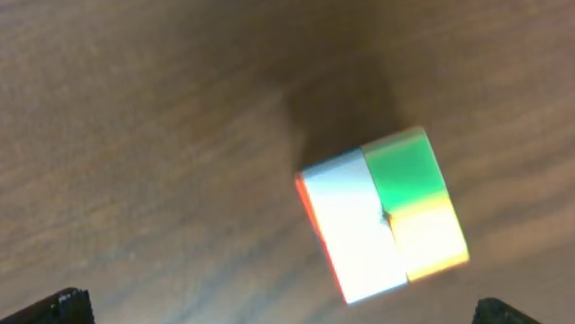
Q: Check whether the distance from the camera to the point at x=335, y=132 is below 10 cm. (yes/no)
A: no
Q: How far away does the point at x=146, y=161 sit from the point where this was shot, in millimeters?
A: about 196 mm
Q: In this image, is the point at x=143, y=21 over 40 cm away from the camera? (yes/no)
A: no
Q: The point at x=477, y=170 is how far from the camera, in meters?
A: about 0.201 m
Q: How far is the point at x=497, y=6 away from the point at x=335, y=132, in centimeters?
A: about 10.3 cm
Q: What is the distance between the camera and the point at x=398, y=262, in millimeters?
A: about 148 mm
